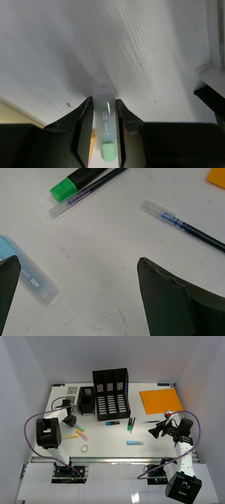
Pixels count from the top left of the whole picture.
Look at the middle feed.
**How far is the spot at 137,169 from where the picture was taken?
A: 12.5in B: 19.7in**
A

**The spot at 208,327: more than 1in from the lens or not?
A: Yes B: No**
A

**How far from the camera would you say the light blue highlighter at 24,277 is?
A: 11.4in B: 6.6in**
A

